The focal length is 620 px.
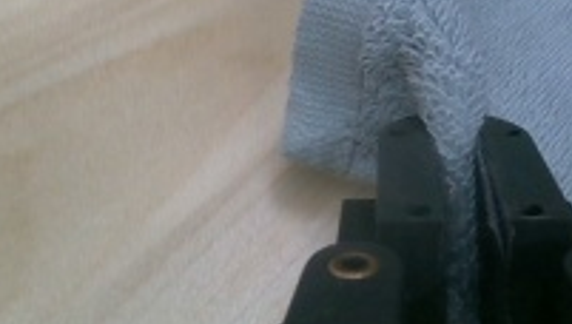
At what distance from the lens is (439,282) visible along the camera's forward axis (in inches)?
3.04

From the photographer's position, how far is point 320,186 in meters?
0.114

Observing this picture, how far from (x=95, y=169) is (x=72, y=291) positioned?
24mm

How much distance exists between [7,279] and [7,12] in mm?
60

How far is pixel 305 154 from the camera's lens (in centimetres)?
11.4

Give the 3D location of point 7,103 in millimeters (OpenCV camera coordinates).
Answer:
(-54, -12, 132)

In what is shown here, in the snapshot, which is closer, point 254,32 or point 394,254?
point 394,254

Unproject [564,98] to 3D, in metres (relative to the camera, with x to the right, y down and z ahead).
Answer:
(0.066, -0.015, 0.137)

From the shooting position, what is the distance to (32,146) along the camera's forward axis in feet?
0.419

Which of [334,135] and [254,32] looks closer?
[334,135]

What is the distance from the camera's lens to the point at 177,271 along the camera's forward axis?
0.390 ft

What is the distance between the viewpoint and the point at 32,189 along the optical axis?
0.406 ft

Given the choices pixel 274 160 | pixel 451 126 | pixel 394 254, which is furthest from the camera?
pixel 274 160

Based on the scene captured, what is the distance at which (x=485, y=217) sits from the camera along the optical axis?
3.37 inches

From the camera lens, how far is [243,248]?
12.2 cm

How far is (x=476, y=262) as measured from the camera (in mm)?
91

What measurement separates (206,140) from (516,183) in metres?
0.070

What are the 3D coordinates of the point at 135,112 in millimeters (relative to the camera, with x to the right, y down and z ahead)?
(-30, -10, 133)

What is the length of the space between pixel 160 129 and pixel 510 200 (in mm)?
78

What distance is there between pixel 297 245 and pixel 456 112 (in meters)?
0.044

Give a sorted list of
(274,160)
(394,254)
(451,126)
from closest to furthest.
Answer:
1. (394,254)
2. (451,126)
3. (274,160)

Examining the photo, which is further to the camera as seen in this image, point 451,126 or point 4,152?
point 4,152
